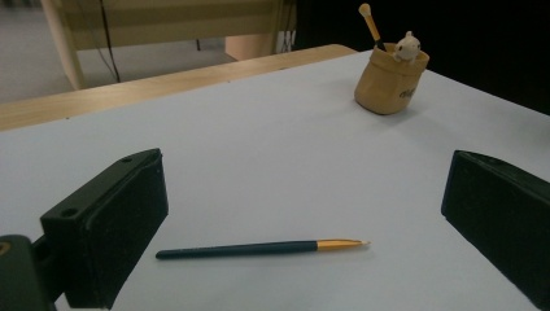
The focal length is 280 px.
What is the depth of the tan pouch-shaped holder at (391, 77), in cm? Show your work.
Physical size: about 7.1 cm
Opposite edges: (366, 67), (414, 89)
Size in pixels = sqrt((414 - 366)^2 + (89 - 67)^2) = 53 px
Distance from the camera = focal length * physical size / size in pixels = 280 * 7.1 / 53 = 37.5 cm
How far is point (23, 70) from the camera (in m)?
1.716
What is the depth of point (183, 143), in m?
0.280
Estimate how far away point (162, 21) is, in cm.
138.5
